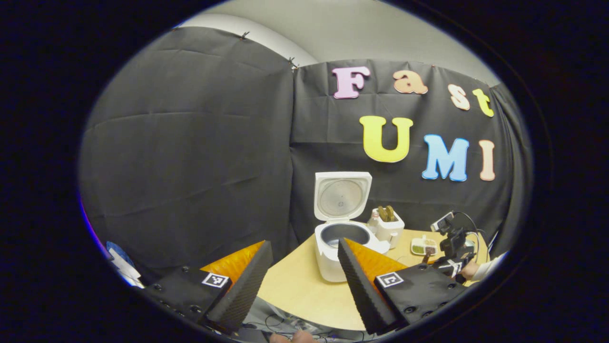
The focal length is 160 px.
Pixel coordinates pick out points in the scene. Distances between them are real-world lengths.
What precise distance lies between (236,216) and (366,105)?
1.184 meters

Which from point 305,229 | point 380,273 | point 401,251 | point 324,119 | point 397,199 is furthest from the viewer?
point 305,229

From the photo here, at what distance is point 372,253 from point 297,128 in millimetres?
1176

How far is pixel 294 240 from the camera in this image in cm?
130.9

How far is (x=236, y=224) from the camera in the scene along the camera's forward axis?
794mm

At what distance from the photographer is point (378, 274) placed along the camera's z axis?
7.2 cm

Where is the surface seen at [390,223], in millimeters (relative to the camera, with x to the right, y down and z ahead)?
(424, 282, 631)

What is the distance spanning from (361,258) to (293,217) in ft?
4.137

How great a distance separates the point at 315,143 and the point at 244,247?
97.7cm

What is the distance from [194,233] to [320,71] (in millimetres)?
1576

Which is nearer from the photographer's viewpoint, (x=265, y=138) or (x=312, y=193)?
(x=265, y=138)

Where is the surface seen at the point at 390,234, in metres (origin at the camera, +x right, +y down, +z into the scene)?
(0.415, 0.336, 0.603)

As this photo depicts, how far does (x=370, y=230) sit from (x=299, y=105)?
1139mm

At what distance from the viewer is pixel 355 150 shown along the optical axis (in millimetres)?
987

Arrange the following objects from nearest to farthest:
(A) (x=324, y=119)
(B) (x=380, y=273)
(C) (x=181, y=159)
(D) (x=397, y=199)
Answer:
(B) (x=380, y=273), (C) (x=181, y=159), (D) (x=397, y=199), (A) (x=324, y=119)

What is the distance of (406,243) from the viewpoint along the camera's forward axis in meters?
0.638

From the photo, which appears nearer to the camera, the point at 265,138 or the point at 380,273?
the point at 380,273

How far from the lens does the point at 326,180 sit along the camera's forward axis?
2.039 feet

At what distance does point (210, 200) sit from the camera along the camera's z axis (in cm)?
64.9

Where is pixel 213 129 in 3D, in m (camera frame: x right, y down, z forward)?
(-0.459, -0.251, 0.634)

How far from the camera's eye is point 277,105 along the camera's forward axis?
1.010 meters

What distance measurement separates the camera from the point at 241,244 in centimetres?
81.9

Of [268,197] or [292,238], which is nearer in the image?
[268,197]
